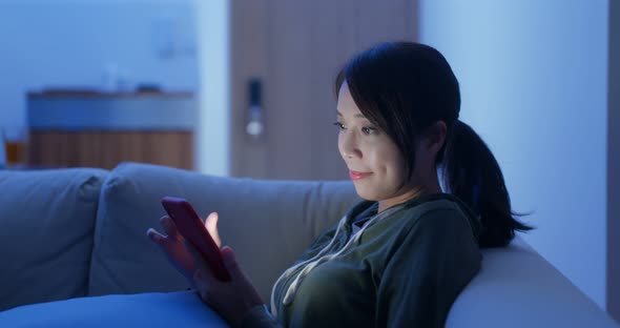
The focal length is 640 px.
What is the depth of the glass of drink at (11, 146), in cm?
407.4
